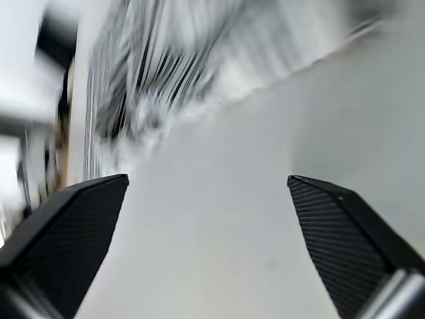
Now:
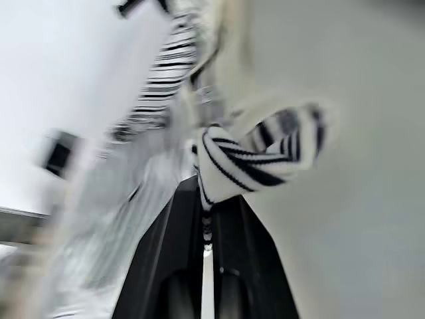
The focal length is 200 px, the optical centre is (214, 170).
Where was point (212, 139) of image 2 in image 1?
moved
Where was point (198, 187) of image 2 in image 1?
moved
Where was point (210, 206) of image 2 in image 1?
moved
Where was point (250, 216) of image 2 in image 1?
on the gripper
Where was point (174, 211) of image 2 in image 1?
on the gripper
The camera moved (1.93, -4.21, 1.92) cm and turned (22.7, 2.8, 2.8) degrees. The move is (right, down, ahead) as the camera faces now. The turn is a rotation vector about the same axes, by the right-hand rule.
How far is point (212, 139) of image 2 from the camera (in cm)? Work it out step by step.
Same point in image 1: it moved, so can't triangulate
Depth by eye: about 7.0 cm
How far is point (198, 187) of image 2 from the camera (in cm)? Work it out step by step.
Same point in image 1: it moved, so can't triangulate
Depth by eye: about 6.8 cm
